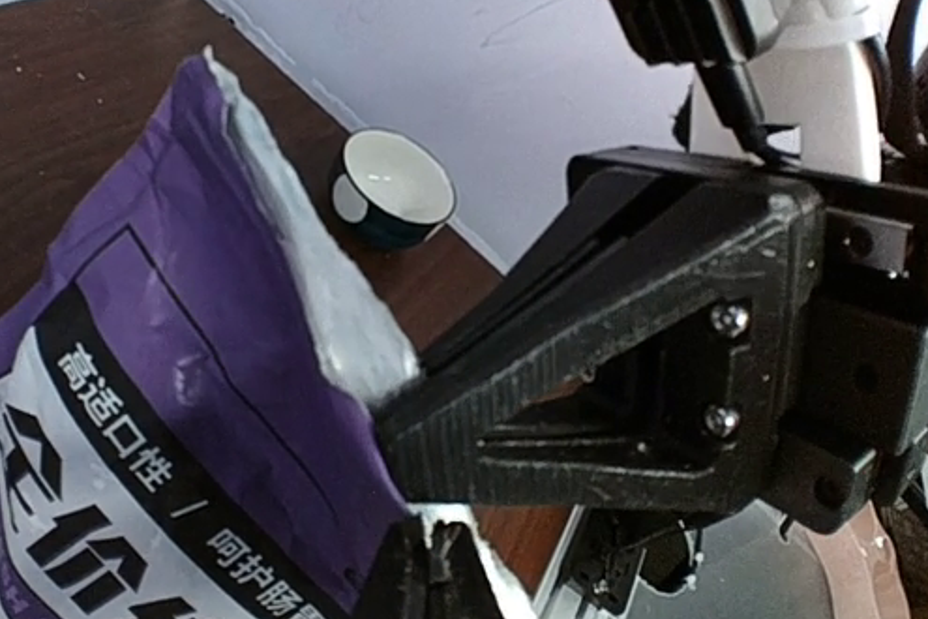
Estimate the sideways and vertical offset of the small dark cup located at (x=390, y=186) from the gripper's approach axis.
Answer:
31mm left, 104mm down
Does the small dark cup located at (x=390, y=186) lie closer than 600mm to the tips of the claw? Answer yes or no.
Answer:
yes
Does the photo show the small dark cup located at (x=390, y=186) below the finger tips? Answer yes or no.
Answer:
no
